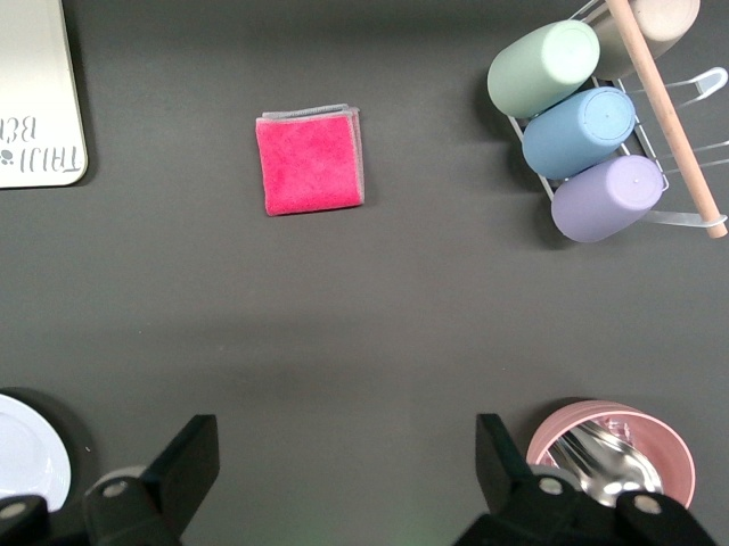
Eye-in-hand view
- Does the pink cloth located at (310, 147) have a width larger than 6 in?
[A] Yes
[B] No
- [B]
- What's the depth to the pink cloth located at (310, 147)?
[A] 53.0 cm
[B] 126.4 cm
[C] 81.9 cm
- [A]
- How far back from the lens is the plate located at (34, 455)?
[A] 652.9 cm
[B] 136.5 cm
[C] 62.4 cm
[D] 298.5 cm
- [C]
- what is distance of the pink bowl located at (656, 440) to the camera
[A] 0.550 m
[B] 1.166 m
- [A]
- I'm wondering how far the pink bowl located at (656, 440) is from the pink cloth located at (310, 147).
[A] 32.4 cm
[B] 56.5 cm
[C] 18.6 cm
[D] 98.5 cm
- [B]
